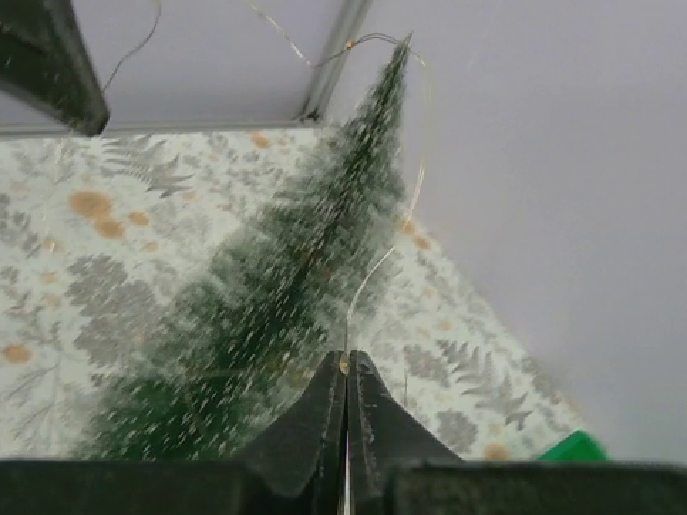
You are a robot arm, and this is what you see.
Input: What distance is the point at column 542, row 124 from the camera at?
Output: Maybe 72.3 centimeters.
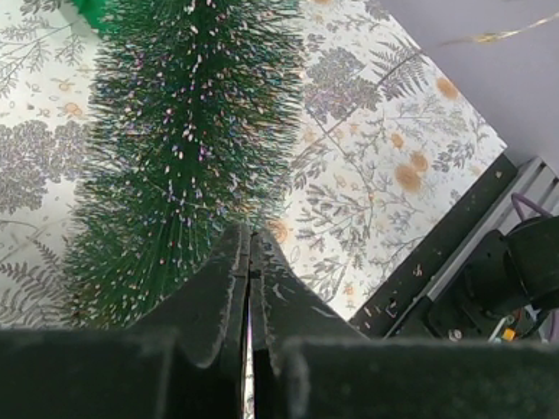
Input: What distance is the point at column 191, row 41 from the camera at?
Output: Maybe 20.3 centimeters.
